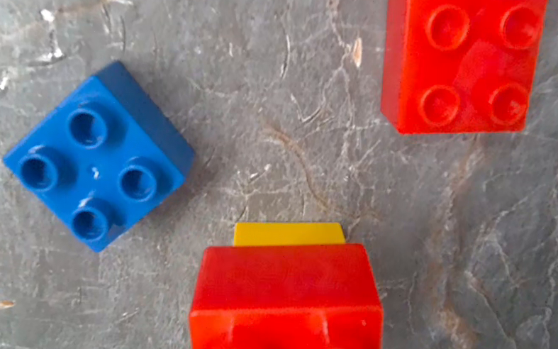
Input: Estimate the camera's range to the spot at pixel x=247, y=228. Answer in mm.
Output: 138 millimetres from the camera.
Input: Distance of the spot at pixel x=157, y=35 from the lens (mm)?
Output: Roughly 125 millimetres.
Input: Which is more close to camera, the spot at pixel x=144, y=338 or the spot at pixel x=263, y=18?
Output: The spot at pixel x=263, y=18.
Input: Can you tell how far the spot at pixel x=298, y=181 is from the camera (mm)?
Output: Around 140 millimetres.
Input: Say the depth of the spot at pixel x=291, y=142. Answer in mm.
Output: Roughly 136 millimetres from the viewpoint.
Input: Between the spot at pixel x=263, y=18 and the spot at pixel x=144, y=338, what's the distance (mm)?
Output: My estimate is 103 millimetres.
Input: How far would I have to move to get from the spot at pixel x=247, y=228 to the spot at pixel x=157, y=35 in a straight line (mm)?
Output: Around 55 millimetres.
